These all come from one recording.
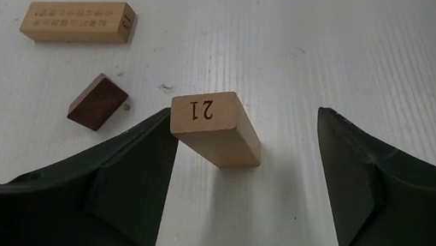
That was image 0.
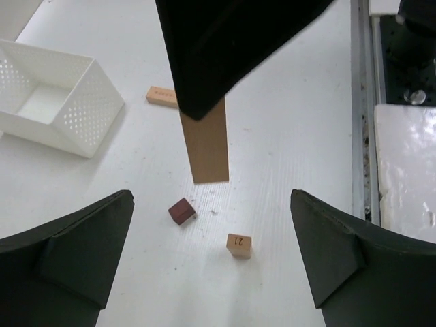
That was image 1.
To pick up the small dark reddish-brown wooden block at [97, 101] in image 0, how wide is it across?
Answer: Approx. 30mm
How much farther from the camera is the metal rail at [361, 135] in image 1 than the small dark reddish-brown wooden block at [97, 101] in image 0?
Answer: 204mm
